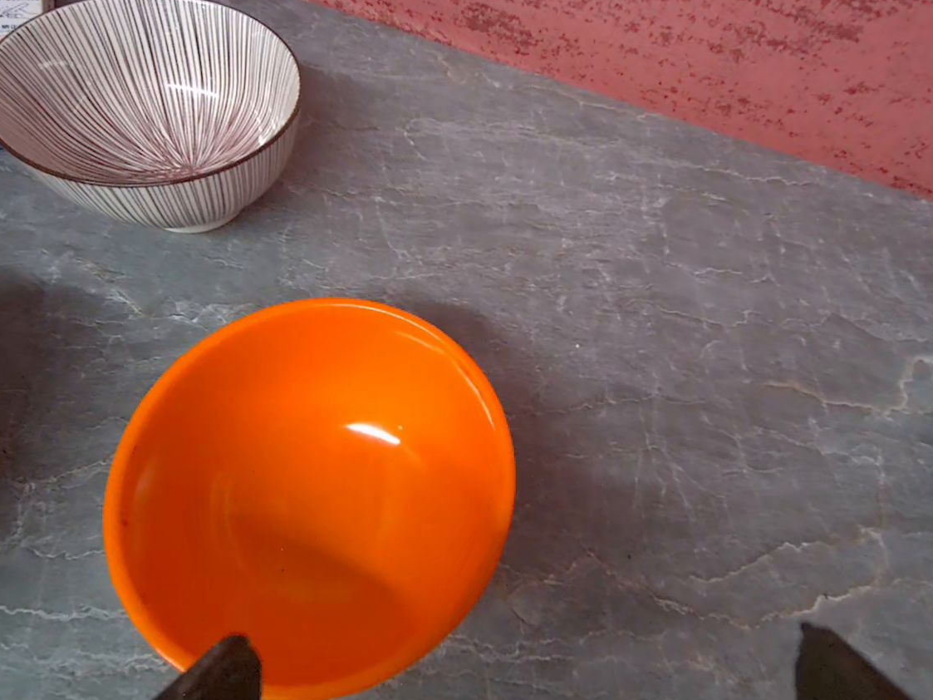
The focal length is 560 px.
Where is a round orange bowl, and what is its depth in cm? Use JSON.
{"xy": [314, 480], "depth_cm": 20.2}
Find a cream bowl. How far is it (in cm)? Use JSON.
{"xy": [136, 92], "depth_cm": 26.3}
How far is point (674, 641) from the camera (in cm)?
21.2
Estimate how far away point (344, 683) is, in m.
0.14
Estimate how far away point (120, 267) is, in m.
0.25
